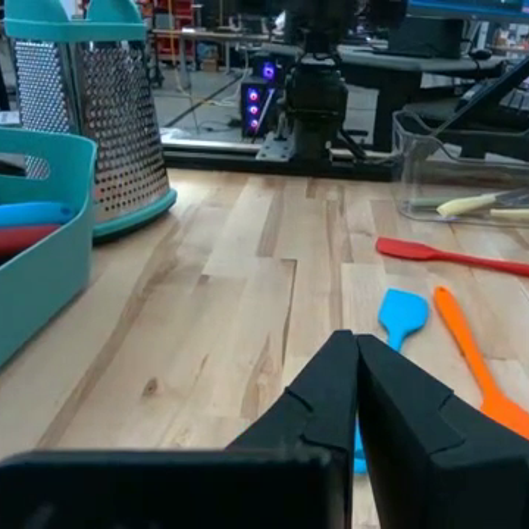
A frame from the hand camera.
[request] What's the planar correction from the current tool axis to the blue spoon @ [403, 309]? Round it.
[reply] Move the gripper 6 centimeters right and 11 centimeters down.
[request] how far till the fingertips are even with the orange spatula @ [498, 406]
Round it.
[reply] Approx. 16 centimeters.
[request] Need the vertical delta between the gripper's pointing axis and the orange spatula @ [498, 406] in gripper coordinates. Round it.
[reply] It's 13 centimeters down.
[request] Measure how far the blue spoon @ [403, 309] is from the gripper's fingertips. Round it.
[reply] 29 centimeters in a straight line.
